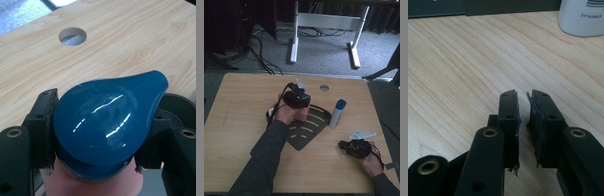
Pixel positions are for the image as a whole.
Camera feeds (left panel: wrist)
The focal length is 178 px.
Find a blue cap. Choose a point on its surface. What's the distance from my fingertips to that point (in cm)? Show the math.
Where the fingertips would meet: at (89, 110), depth ~ 11.4 cm
Blue cap: at (105, 122), depth ~ 7.5 cm
Forward = object depth - fingertip depth = 7.5 - 11.4 = -3.9 cm
Right of the fingertips ~ 0.4 cm
Down from the fingertips ~ 0.3 cm
Distance = sqrt(forward**2 + right**2 + down**2) = sqrt((-3.9)**2 + 0.4**2 + 0.3**2) = 3.9 cm
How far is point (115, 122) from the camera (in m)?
0.08
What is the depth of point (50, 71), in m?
0.28
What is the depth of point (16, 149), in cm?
6.3
